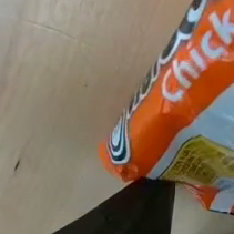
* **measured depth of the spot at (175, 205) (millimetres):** 110
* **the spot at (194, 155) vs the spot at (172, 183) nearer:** spot at (194, 155)
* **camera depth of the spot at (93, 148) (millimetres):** 103
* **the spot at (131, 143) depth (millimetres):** 84
